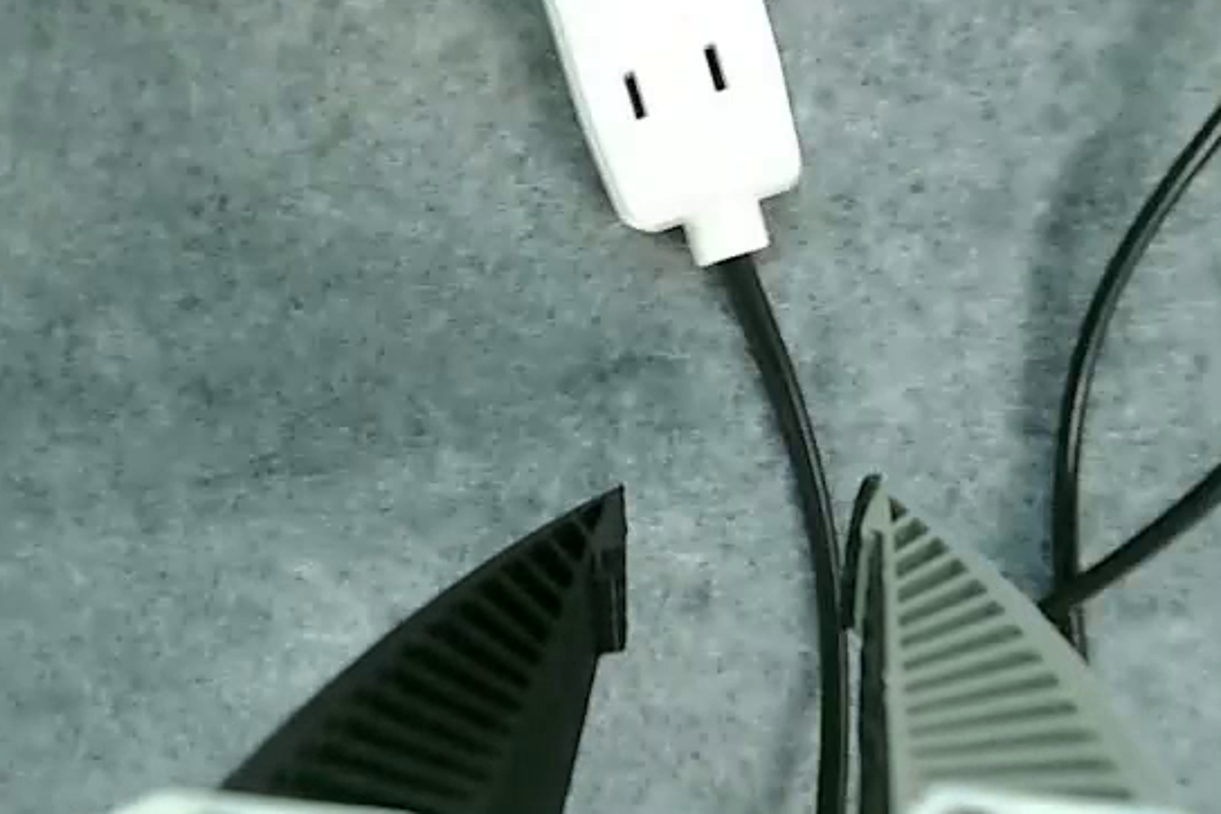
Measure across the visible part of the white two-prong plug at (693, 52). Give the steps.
Real size: about 2.9 cm
Edges: (572, 89), (770, 30)
Apparent size = sqrt((770 - 572)^2 + (89 - 30)^2) = 207 px
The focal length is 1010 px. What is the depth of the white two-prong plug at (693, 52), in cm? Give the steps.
Depth = focal length * real size / apparent size = 1010 * 2.9 / 207 = 14.1 cm
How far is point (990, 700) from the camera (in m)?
0.089
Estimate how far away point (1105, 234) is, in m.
0.152
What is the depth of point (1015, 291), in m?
0.155
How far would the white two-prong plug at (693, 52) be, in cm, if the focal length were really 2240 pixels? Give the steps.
Depth = focal length * real size / apparent size = 2240 * 2.9 / 207 = 31.4 cm
